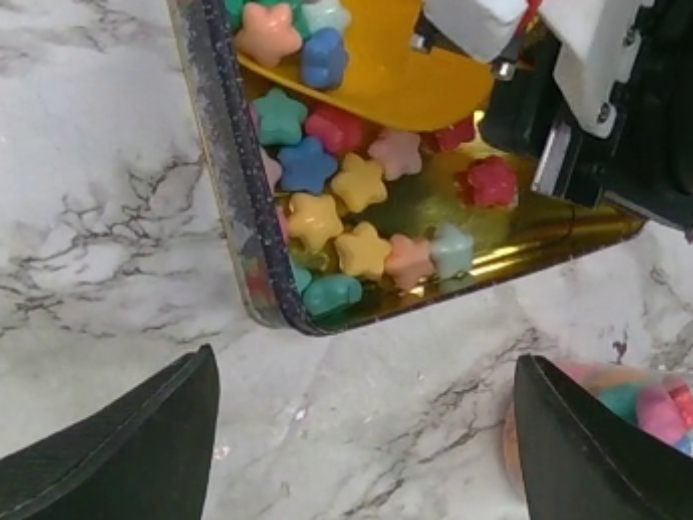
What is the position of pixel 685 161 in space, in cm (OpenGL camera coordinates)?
(9.1, 2.6, -20.6)

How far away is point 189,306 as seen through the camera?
305 millimetres

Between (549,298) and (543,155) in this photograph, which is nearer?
(543,155)

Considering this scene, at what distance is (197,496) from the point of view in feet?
0.440

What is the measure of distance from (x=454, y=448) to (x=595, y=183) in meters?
0.188

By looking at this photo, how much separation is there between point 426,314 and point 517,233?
0.059 metres

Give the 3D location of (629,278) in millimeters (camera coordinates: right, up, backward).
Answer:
(148, -9, -401)

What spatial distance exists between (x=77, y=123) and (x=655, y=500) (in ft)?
0.848

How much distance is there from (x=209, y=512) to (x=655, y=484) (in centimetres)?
25.1

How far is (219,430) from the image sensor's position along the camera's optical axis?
0.309 metres

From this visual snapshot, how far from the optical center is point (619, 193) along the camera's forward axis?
0.677 feet

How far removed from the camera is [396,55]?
0.313 meters

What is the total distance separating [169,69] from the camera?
304mm

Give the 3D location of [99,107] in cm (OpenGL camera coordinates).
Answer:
(-8.9, 5.5, -29.3)

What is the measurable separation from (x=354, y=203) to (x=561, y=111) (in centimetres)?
12.7

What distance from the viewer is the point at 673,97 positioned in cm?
20.1

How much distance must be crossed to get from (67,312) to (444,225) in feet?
0.510

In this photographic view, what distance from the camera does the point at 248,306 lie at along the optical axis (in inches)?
12.27

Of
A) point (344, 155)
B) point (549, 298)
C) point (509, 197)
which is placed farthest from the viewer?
point (549, 298)

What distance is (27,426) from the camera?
0.920ft

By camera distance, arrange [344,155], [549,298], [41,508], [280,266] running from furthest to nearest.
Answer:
[549,298]
[344,155]
[280,266]
[41,508]

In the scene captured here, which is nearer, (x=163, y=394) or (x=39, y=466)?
(x=39, y=466)

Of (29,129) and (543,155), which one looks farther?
(29,129)
